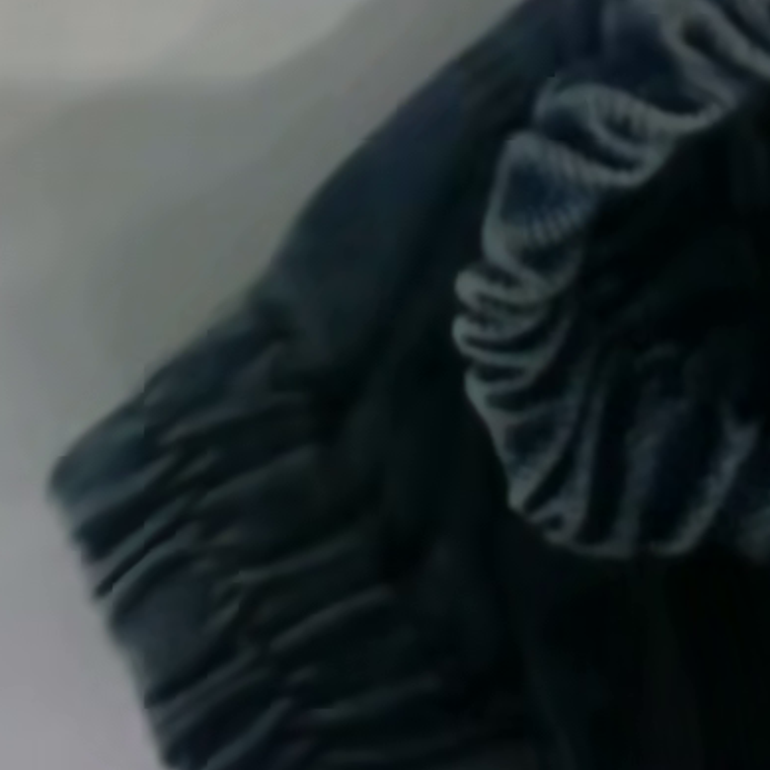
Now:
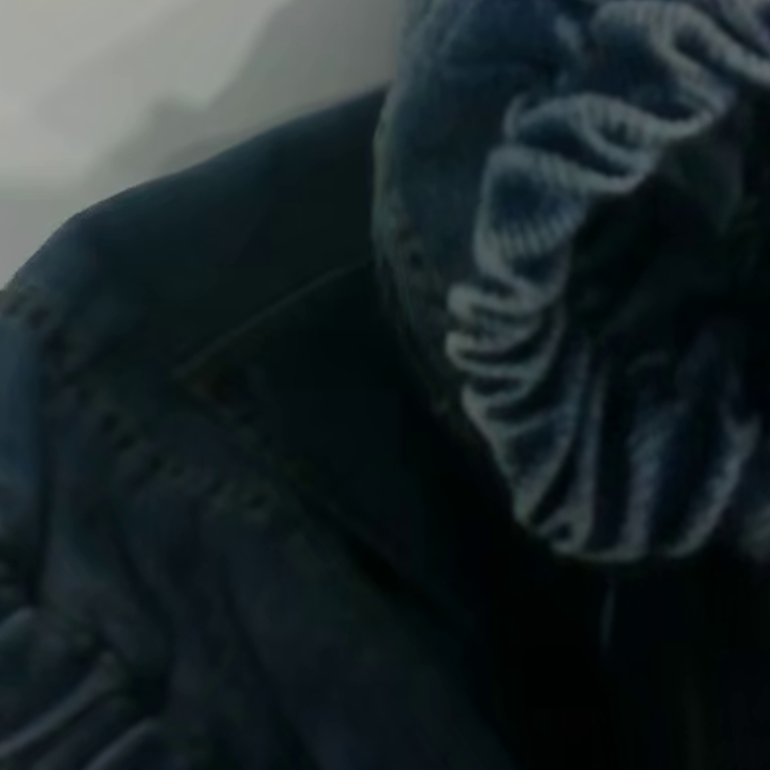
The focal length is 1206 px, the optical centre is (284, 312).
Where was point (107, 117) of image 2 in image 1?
out of view
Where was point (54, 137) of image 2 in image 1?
[278, 21]
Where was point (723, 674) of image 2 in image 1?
on the gripper
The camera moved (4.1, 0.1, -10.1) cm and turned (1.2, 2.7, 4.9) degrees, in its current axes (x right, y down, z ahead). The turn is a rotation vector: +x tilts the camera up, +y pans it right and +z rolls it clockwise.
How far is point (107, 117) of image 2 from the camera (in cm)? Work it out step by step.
Match in image 1: out of view, so can't triangulate
Depth by eye ≈ 29.0 cm
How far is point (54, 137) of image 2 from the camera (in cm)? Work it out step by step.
Match in image 1: (278, 21)
Lens distortion: small
Without the rotation = (278, 21) rotated by (-1.2, -2.7, -4.9) degrees = (198, 51)
Disparity in x = 198 - 54 = 144 px
Pixels from centre = 198 - 284 = -86 px
Depth = (focal length · move right - pixels from centre · move ahead) / disparity = (1206 · 4.1 - (-86) · (-10.1)) / 144 = (4944.6 - 868.6) / 144 = 4076 / 144 = 28.3 cm
